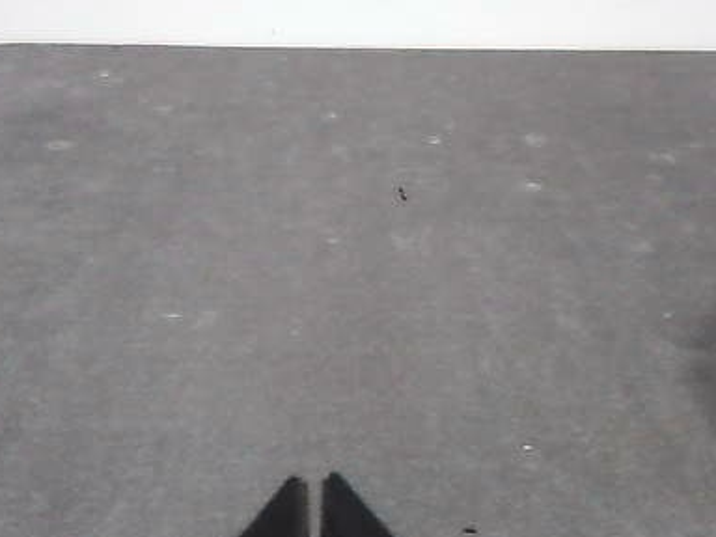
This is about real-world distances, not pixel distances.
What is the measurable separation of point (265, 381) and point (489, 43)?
18.74 inches

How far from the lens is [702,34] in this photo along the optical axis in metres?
0.73

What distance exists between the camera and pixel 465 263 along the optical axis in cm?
41.6

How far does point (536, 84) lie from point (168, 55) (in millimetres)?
291

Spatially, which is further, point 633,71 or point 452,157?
point 633,71

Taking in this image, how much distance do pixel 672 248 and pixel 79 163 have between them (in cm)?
33.6

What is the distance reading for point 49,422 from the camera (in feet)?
1.00

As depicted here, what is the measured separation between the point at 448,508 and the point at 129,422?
11.9 cm

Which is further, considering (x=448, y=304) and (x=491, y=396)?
(x=448, y=304)

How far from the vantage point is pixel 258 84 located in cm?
63.5

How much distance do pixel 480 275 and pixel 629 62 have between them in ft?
1.24

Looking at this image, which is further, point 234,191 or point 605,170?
point 605,170

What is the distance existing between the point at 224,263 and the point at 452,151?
0.19 meters

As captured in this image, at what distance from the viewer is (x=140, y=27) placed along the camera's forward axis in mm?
692

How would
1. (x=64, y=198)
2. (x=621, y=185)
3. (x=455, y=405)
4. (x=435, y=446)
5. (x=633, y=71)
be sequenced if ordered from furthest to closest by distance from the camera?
(x=633, y=71), (x=621, y=185), (x=64, y=198), (x=455, y=405), (x=435, y=446)

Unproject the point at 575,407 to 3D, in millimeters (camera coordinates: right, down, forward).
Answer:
(82, 53, 325)

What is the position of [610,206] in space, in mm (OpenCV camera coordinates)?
(139, -34, 478)

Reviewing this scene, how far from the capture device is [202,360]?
340 mm

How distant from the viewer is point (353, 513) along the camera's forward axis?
0.350 feet

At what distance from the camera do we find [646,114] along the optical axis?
1.981 ft

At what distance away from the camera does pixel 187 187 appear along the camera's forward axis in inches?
18.80

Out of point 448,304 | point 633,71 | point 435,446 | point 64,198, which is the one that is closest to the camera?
point 435,446

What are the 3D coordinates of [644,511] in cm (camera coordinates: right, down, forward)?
(9.3, 8.0, 28.1)
